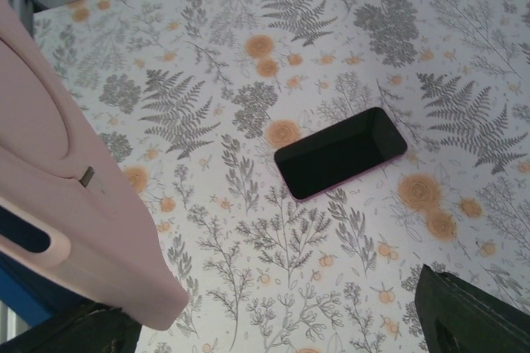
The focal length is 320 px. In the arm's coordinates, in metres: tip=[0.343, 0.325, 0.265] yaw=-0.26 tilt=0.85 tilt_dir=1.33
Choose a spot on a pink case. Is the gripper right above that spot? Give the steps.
Pink case: pixel (4, 64)
Spot straight below the gripper: (294, 310)
Error right in the image ≈ -0.081 m
Error up in the image ≈ 0.062 m
Image right, in the arm's axes = (cos(yaw), sin(yaw)) = (cos(-0.26), sin(-0.26)) = (0.966, -0.257)
Image up, in the arm's axes = (-sin(yaw), cos(yaw)) = (0.257, 0.966)
Move = error right * image right + error up * image up = -0.081 * (0.966, -0.257) + 0.062 * (0.257, 0.966) = (-0.062, 0.081) m
Target = tip + move = (0.343, 0.325) + (-0.062, 0.081) = (0.281, 0.406) m
Distance to move = sqrt((-0.062)^2 + 0.081^2) = 0.102 m
Lined up (within 0.02 m)? 0.102 >= 0.02, so no
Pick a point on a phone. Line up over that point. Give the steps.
Phone: pixel (361, 142)
Spot straight below the gripper: (294, 310)
Error right in the image ≈ 0.082 m
Error up in the image ≈ 0.181 m
Image right, in the arm's axes = (cos(yaw), sin(yaw)) = (cos(-0.26), sin(-0.26)) = (0.966, -0.257)
Image up, in the arm's axes = (-sin(yaw), cos(yaw)) = (0.257, 0.966)
Move = error right * image right + error up * image up = 0.082 * (0.966, -0.257) + 0.181 * (0.257, 0.966) = (0.126, 0.154) m
Target = tip + move = (0.343, 0.325) + (0.126, 0.154) = (0.469, 0.479) m
Distance to move = sqrt(0.126^2 + 0.154^2) = 0.199 m
Lined up before moving (within 0.02 m)? 0.199 >= 0.02, so no
